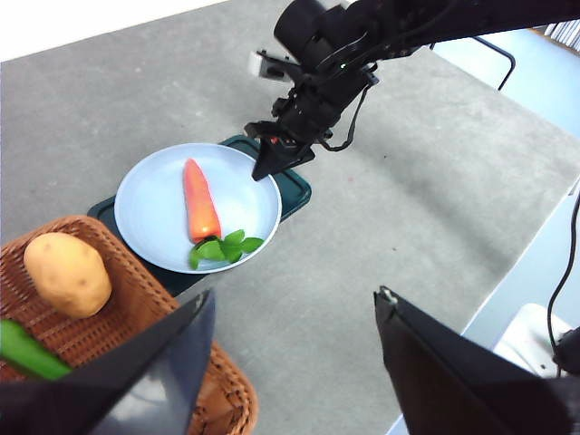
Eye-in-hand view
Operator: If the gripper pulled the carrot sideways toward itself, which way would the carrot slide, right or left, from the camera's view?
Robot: Right.
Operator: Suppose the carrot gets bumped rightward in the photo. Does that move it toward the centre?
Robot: Yes.
